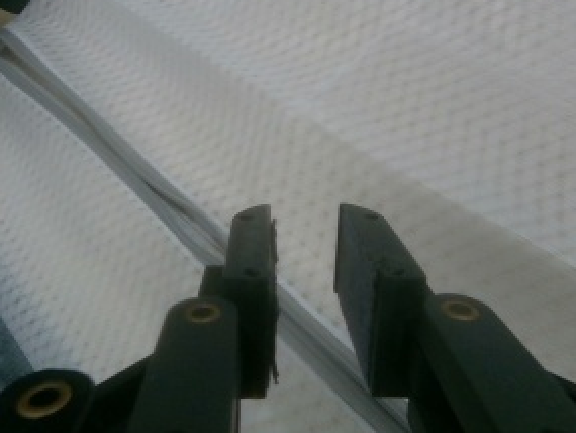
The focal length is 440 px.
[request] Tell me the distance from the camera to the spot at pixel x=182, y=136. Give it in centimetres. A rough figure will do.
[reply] 20cm
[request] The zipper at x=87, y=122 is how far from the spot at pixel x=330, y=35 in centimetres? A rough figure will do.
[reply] 13cm
